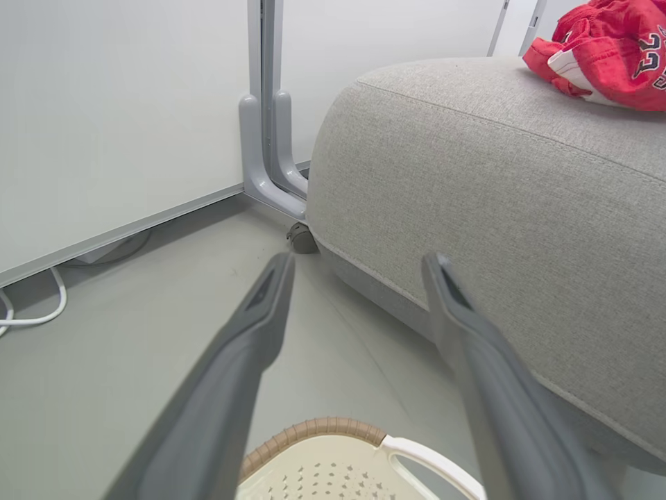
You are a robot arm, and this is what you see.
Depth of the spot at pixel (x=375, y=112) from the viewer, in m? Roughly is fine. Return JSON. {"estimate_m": 0.36}
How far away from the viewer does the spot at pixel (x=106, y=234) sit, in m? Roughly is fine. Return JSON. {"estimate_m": 0.53}
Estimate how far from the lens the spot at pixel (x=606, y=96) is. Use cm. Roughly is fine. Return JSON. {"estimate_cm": 26}
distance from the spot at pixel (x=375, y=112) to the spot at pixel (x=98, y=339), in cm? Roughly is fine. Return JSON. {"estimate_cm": 46}
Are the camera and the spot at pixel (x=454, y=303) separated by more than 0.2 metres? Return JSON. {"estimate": false}
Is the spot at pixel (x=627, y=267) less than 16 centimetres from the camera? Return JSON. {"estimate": false}
